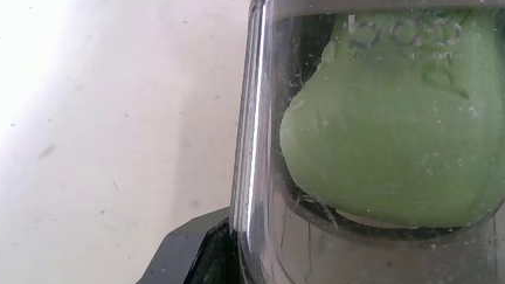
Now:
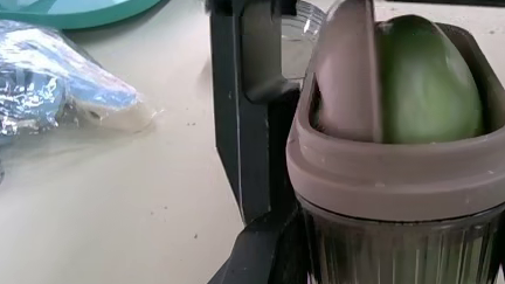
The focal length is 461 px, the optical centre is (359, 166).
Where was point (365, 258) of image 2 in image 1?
moved
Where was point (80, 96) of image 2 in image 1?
out of view
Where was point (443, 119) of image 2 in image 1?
out of view
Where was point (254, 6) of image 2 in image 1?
out of view
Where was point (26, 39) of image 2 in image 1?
out of view
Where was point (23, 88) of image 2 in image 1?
out of view
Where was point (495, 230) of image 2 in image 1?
on the gripper
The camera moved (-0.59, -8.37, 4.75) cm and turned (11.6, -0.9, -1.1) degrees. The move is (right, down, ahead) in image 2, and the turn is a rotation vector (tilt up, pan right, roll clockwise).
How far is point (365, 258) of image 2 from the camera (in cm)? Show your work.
Same point in image 1: it moved, so can't triangulate
Estimated depth ≈ 7.6 cm
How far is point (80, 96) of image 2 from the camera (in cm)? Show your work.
Same point in image 1: out of view, so can't triangulate
Estimated depth ≈ 21.3 cm
